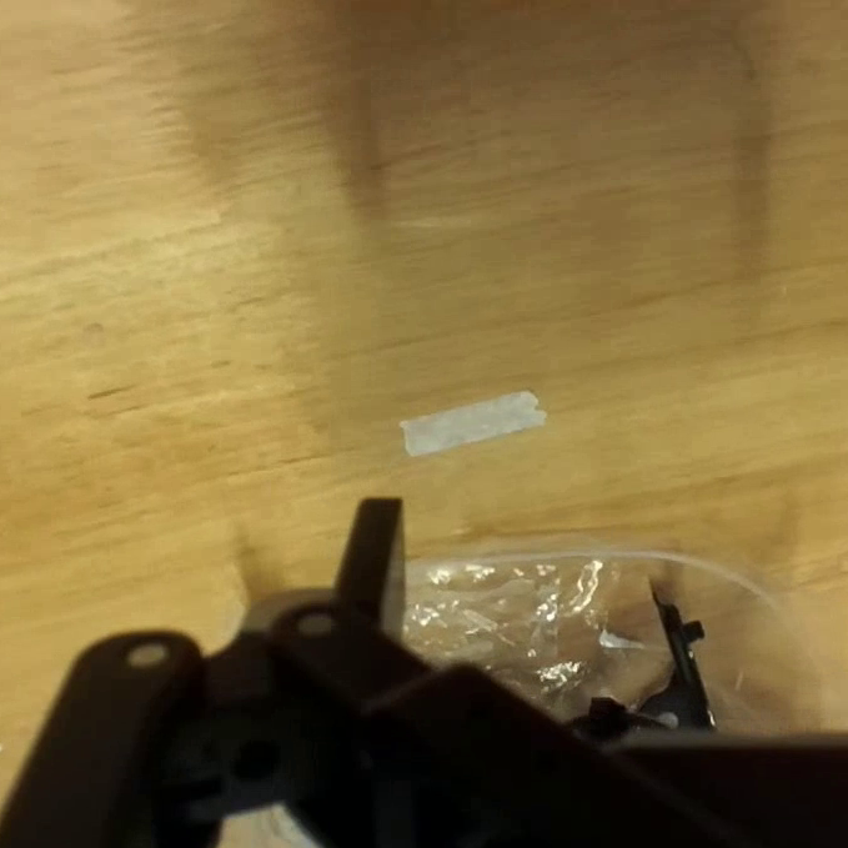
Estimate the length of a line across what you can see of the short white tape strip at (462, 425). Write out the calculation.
Actual span ≈ 4.1 cm
Endpoints: (403, 441), (541, 406)
Apparent span = √((541 − 403)² + (441 − 406)²) = 142 px
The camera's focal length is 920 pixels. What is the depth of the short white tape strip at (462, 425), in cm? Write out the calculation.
Distance from the camera = focal length × actual span ÷ apparent span = 920 × 4.1 ÷ 142 = 26.6 cm
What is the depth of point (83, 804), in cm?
8.3
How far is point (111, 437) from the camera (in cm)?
25.3
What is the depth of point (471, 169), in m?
0.224
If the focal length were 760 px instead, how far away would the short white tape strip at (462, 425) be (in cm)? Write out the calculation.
Distance from the camera = focal length × actual span ÷ apparent span = 760 × 4.1 ÷ 142 = 21.9 cm
